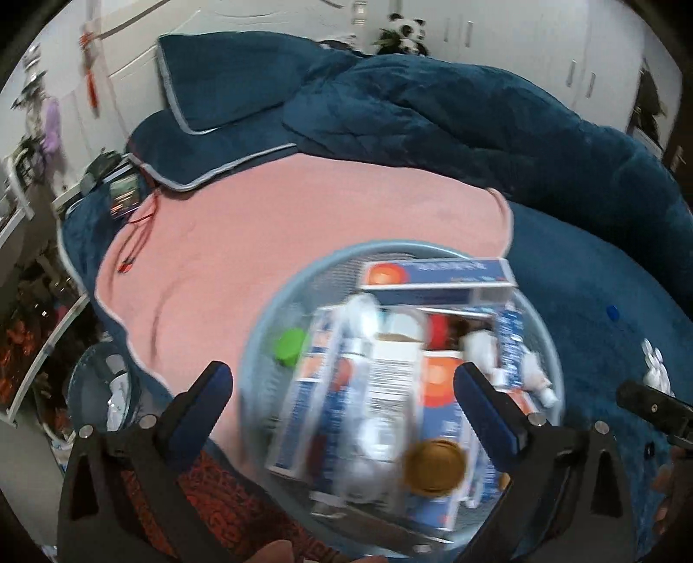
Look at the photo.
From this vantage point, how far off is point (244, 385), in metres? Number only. 0.157
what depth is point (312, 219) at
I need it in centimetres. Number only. 36.8
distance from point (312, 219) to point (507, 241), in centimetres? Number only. 31.7
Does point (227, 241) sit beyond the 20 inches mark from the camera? no
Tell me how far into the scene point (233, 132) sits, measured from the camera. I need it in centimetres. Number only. 47.2
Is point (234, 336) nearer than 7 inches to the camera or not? no
